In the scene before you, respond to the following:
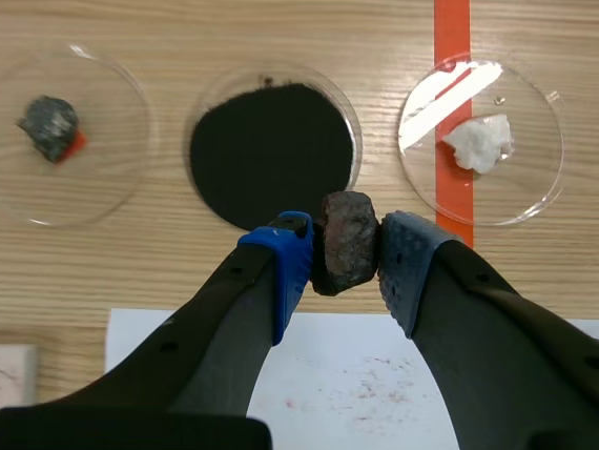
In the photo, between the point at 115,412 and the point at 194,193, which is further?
the point at 194,193

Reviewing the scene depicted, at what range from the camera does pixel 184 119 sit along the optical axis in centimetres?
21.0

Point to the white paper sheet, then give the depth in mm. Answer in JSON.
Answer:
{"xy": [359, 385], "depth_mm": 201}

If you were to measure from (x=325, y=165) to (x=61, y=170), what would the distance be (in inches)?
5.15

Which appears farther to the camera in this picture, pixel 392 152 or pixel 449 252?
pixel 392 152

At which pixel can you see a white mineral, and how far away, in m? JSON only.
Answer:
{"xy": [479, 141], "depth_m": 0.203}

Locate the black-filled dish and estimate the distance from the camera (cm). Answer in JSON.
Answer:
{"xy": [270, 155], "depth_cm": 20.7}

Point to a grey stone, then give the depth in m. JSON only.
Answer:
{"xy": [53, 124], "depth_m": 0.190}

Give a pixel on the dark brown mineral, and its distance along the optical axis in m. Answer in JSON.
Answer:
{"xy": [347, 242], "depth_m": 0.128}

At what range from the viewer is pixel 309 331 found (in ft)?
0.664

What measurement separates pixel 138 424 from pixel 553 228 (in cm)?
22.6

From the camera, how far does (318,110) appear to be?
21.1 cm

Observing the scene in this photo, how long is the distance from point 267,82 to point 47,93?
4.37 inches

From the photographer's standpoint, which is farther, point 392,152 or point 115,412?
point 392,152

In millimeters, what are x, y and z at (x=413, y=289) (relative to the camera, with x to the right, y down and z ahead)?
(33, 19, 118)

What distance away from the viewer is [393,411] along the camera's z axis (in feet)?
0.659

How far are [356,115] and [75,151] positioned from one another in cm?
14.4

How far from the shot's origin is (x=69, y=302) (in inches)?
7.79

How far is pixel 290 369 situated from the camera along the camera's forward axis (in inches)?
7.88

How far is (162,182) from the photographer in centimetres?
20.6

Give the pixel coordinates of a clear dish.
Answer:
[529, 190]

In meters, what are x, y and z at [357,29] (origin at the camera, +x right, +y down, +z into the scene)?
(0.031, -0.104, 0.220)

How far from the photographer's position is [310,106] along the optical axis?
0.691ft
